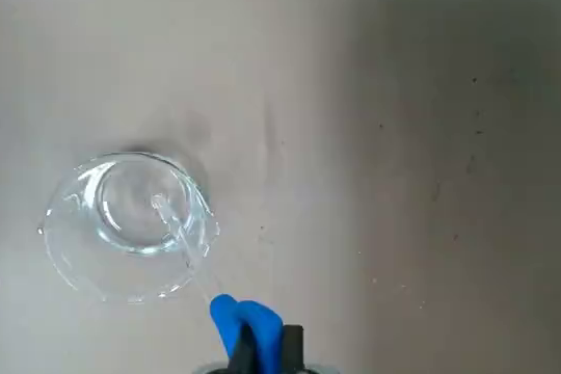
Left/right offset of the blue-bulbed pipette near <243, 318> with respect to the end effector (centimetres)? No need to be exact. Digits only. Count left as positive.
=> +1
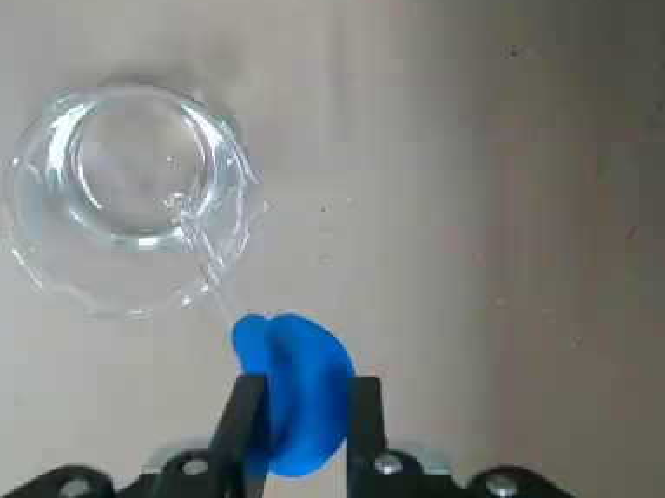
Left/right offset of the dropper near <209, 257> with respect to the end effector (centimetres)? No need to be exact. Digits only. Count left as positive.
=> +7
